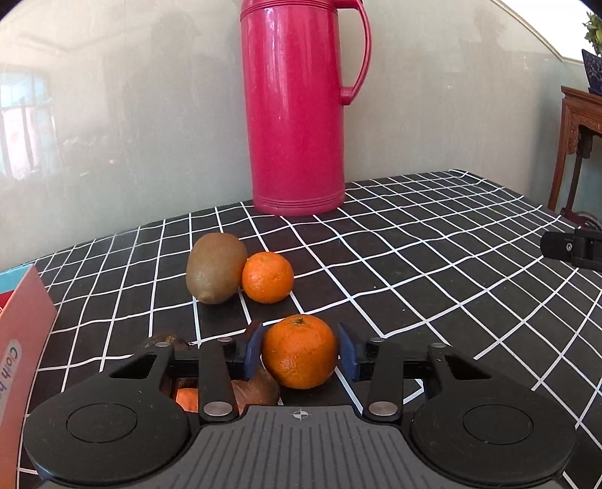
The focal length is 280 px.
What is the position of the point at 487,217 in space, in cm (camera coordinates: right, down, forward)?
(26.7, -6.0, 33.6)

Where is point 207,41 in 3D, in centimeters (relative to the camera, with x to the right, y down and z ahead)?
(-13.7, -31.7, 30.1)

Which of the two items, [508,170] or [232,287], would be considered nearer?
[232,287]

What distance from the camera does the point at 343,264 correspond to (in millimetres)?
253

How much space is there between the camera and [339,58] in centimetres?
28.7

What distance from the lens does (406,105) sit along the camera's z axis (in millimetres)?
459

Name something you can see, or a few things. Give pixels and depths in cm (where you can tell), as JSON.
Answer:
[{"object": "black checked tablecloth", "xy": [414, 263], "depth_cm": 24.9}, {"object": "mandarin orange", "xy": [299, 352], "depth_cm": 12.4}, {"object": "red box", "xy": [23, 339]}, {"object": "kiwi", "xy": [215, 273], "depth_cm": 19.6}]

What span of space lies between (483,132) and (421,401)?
716 millimetres

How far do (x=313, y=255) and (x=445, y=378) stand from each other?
0.21 m

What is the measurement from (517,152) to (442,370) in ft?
3.07

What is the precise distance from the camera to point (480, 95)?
1.653ft

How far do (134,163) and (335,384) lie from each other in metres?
0.40

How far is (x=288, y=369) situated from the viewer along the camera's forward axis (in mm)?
124

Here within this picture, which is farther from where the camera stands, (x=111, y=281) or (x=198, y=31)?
(x=198, y=31)

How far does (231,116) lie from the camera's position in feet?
1.22

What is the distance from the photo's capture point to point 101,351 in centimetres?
16.5

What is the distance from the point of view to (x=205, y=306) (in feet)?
0.70

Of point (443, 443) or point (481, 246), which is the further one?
point (481, 246)
